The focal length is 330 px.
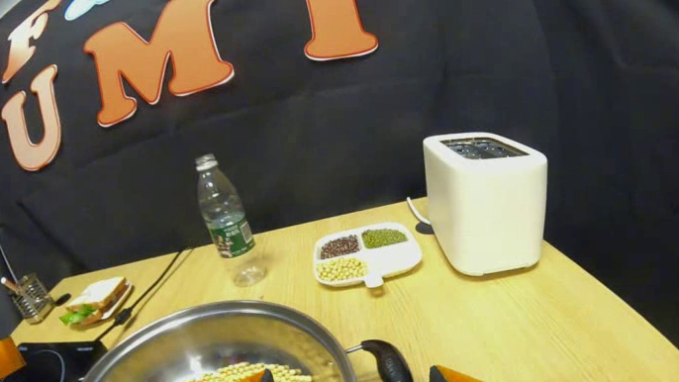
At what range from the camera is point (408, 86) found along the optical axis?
64.7 centimetres

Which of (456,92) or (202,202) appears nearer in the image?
(202,202)

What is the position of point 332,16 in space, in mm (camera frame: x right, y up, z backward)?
(-17, 432, -590)

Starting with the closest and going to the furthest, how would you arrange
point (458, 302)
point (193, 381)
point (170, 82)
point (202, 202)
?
1. point (193, 381)
2. point (458, 302)
3. point (202, 202)
4. point (170, 82)

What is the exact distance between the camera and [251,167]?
2.210 feet

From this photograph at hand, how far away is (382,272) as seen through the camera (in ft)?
1.275

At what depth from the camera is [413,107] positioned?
66.1 cm

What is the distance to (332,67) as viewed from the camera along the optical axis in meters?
0.625

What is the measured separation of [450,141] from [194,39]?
1.877 feet

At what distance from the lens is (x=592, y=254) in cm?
61.4

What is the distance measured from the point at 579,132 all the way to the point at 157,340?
91.7cm

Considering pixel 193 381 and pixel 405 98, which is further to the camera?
pixel 405 98

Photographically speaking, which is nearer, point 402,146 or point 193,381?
point 193,381

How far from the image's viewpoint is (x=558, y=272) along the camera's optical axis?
12.45 inches

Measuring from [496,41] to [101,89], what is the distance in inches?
36.61

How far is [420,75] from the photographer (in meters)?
0.641

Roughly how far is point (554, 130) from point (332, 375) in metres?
0.818

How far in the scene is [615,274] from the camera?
554mm

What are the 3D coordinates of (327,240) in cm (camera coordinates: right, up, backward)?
(-2.0, -9.3, -51.4)

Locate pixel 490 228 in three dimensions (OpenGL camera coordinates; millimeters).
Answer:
(167, -42, -321)

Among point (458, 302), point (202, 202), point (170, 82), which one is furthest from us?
point (170, 82)

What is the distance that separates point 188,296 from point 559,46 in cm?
102.8

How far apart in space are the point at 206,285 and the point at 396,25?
2.290 feet
